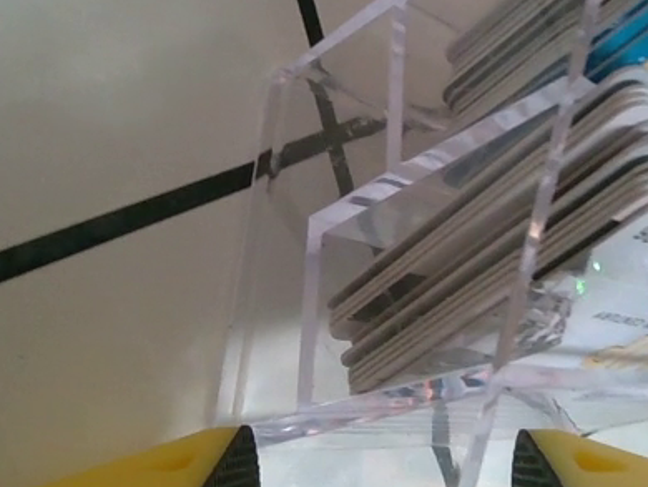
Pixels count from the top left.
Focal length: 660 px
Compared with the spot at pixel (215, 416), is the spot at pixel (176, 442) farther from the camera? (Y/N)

N

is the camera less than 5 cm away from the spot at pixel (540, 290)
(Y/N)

N

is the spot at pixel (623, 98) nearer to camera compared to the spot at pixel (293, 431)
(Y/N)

Y

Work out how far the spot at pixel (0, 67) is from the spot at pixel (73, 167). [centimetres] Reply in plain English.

~1.6 cm

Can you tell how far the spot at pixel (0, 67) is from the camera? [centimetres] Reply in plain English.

Approximately 8.8 cm.

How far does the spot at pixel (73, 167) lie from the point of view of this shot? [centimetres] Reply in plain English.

Maybe 9.4 cm.

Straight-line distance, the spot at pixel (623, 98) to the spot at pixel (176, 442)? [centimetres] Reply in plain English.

Just about 6.9 cm.

